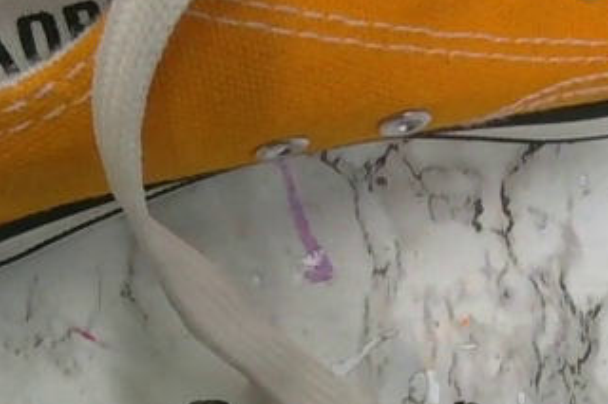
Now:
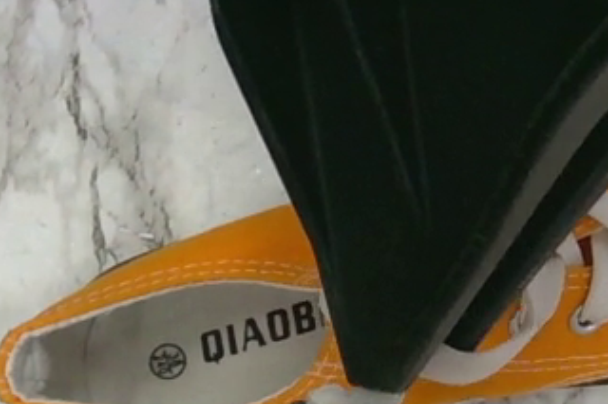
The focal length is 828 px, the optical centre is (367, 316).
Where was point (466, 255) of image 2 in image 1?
moved
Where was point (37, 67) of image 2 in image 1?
out of view
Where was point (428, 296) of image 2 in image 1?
moved
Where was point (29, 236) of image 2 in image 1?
out of view
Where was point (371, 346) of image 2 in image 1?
moved
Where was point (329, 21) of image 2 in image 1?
out of view
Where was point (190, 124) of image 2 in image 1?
out of view
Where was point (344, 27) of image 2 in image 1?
out of view
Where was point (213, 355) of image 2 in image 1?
out of view
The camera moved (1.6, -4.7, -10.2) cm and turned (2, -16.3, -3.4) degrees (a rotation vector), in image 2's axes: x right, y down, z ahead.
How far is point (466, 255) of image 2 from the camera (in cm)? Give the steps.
Match in image 1: it moved, so can't triangulate
Estimated depth ≈ 12.8 cm
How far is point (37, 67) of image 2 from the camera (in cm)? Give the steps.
Match in image 1: out of view, so can't triangulate
Estimated depth ≈ 28.4 cm
